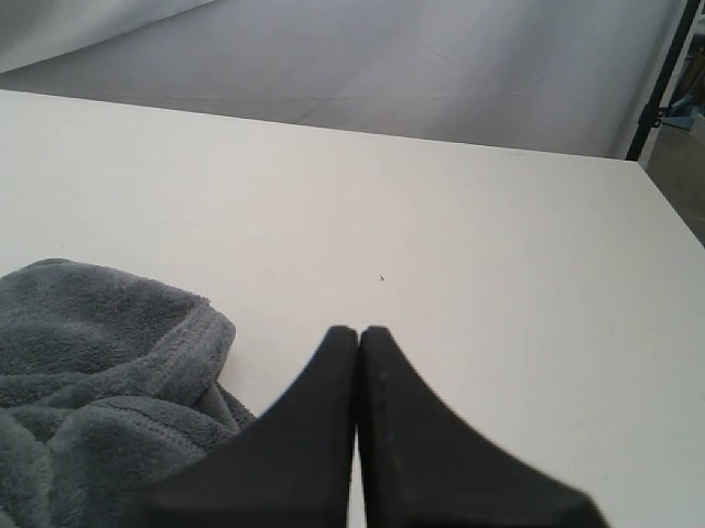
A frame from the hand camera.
Operator: Is point (290,69) at less than 200cm from the camera? Yes or no?
Robot: yes
Operator: Point (415,196) vs point (339,24): is the first one nearer the camera? Yes or no?
Robot: yes
Operator: Which is the closer of the two, point (431,288) or point (190,30)?
Robot: point (431,288)
Operator: How far away from the viewer does point (422,253) sit? Measure in cm. Leave out the unit.
Robot: 47.1
Operator: What distance is point (418,200) from the camera at? Measure in cm. Leave out the unit.
Robot: 54.7
